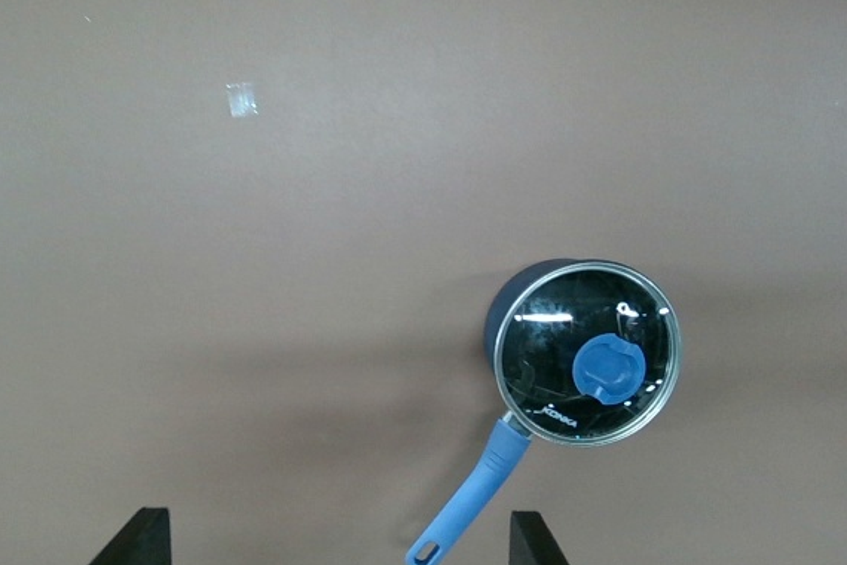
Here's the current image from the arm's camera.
fingertip plane to the pot near column 553, row 329:
0.344 m.
lateral move to align with the pot near column 553, row 329:
Right: 0.163 m.
the pot near column 553, row 329 vertical offset from gripper line, end-effector frame:
Up: 0.010 m.
